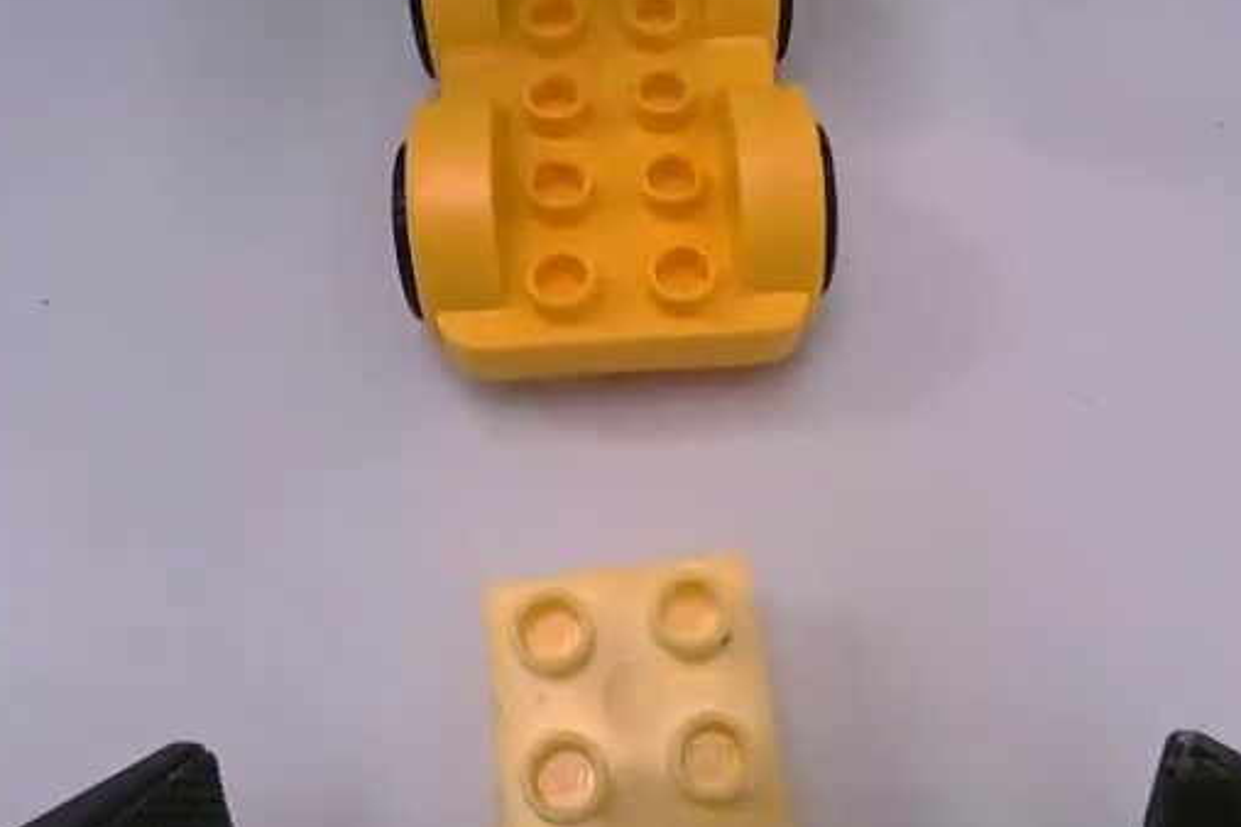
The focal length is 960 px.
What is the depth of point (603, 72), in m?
0.147
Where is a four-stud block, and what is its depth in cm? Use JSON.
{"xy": [642, 789], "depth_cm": 10.5}
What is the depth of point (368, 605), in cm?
13.4
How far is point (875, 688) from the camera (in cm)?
13.0
